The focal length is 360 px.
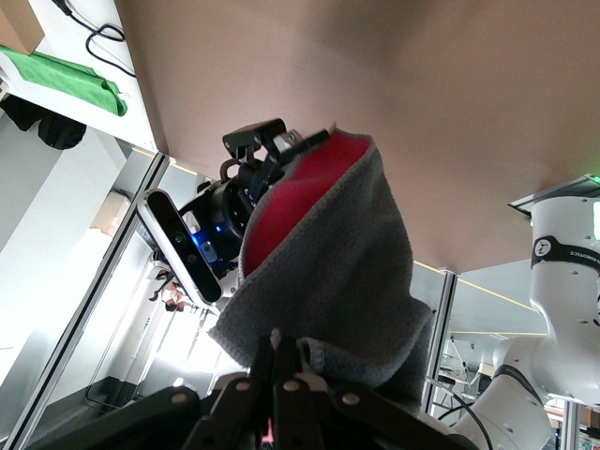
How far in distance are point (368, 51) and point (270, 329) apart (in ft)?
1.802

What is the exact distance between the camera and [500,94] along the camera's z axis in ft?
1.912

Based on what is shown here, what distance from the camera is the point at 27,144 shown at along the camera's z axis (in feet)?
7.521

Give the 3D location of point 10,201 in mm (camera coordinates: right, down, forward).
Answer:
(-1811, -158, 2232)

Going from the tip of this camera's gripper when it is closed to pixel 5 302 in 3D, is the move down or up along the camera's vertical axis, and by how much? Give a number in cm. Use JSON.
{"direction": "down", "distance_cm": 45.5}

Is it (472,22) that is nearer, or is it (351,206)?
(351,206)

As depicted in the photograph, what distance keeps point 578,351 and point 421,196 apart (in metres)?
0.483

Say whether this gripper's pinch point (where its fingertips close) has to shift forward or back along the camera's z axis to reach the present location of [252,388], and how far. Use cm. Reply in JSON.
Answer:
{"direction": "back", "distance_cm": 4.7}

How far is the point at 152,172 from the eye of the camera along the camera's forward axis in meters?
1.269

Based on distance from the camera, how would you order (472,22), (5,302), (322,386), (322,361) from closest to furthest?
1. (322,386)
2. (322,361)
3. (472,22)
4. (5,302)

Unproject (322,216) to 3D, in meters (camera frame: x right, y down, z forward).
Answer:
(0.010, -0.005, 0.184)

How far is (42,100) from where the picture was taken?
120.7 cm

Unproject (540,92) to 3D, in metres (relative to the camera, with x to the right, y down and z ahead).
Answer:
(0.368, -0.207, 0.555)

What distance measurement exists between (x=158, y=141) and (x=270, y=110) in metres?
0.548

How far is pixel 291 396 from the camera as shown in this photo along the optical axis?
4.35 inches

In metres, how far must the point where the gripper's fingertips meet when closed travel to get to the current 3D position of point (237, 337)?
0.022

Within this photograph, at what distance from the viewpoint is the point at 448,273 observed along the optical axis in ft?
4.742

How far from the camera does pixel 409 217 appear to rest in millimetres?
1110

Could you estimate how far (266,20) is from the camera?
23.78 inches

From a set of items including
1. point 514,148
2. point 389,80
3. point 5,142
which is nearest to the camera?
point 389,80

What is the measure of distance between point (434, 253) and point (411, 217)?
0.929 feet

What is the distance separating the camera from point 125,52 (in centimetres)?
81.9

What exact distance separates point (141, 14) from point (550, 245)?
938mm

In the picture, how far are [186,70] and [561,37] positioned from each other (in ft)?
2.274

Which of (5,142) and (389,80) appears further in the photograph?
(5,142)

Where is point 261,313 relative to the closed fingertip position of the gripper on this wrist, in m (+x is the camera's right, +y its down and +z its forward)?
(-0.009, -0.018, 0.011)

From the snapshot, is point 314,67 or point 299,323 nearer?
point 299,323
